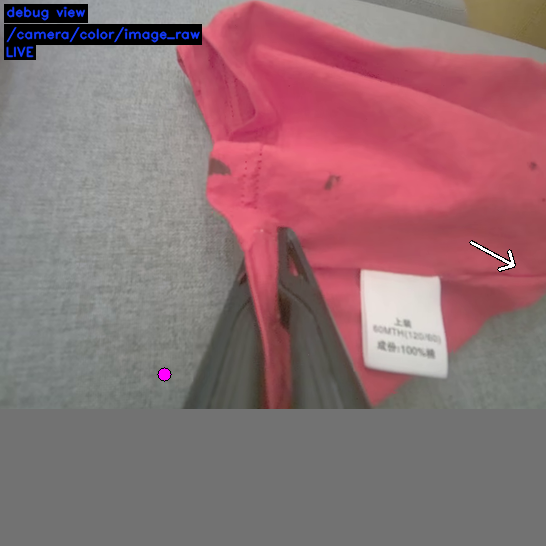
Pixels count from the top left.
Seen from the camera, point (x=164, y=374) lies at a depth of 3 inches.
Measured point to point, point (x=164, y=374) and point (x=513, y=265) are 5 inches apart.
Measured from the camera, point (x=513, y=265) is 4 inches away.
